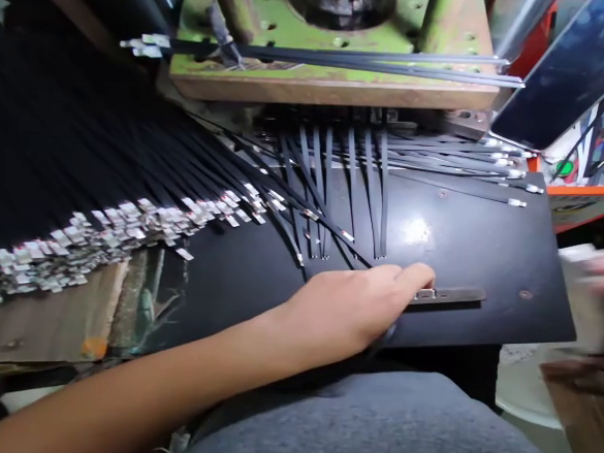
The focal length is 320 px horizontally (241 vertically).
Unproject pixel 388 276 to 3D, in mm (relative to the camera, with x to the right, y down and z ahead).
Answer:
(61, 47, 214)

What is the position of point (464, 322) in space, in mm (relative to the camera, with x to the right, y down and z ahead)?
(162, 127, 284)

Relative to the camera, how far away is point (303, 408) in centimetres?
20.1

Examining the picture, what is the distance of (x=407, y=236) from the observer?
33.3cm

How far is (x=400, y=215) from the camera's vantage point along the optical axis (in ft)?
1.131

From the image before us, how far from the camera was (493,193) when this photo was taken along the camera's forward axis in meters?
0.342

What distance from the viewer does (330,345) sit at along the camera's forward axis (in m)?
0.184

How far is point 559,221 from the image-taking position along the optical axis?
492 mm

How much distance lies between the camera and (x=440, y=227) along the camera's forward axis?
333mm

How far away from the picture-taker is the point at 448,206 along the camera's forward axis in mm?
344

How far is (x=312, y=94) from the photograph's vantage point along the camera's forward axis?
28.7 cm

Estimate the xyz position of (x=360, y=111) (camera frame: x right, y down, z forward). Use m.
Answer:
(0.067, -0.165, 0.369)

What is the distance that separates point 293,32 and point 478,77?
0.530ft

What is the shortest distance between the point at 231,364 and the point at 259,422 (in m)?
0.056

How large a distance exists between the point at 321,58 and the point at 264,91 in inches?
2.26
